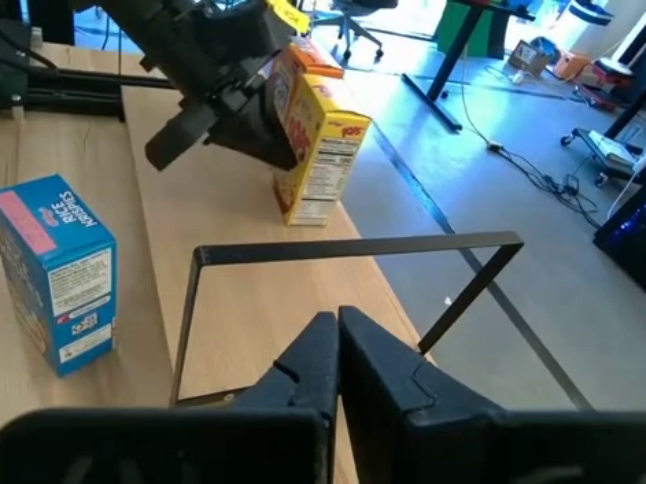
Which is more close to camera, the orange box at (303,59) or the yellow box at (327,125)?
The yellow box

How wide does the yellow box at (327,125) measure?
~6.0 centimetres

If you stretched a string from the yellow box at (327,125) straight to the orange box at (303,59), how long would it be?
~10.2 centimetres

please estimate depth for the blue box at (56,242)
~24.6 centimetres

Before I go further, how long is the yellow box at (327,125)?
~13.7 centimetres

